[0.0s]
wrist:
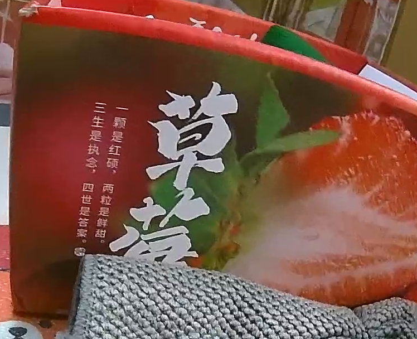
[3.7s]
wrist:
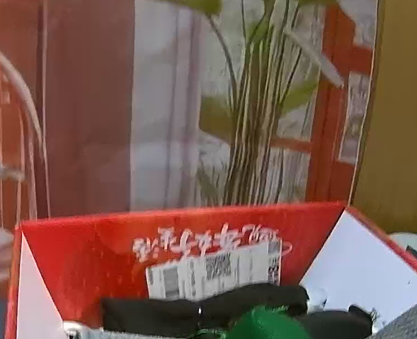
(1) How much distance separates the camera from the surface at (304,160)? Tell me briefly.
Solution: Approximately 63 centimetres.
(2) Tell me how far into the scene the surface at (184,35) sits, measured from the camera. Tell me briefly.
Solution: I'd estimate 49 centimetres.
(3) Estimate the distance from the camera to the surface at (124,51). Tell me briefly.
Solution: 47 centimetres.
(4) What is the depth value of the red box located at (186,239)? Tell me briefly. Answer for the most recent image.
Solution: Close to 33 centimetres.
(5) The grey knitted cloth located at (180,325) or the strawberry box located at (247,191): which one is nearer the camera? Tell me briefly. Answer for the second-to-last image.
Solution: The grey knitted cloth is closer to the camera.
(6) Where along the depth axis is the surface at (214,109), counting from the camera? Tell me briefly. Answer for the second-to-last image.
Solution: About 13 centimetres from the camera.
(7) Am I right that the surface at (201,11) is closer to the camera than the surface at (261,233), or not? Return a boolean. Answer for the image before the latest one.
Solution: False
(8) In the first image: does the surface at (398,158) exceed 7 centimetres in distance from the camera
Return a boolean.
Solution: True
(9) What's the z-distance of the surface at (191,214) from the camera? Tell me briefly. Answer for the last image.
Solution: Somewhere near 33 centimetres.
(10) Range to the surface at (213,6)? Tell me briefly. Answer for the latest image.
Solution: It's 49 centimetres away.
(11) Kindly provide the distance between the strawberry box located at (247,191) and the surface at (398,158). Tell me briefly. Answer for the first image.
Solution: About 7 centimetres.
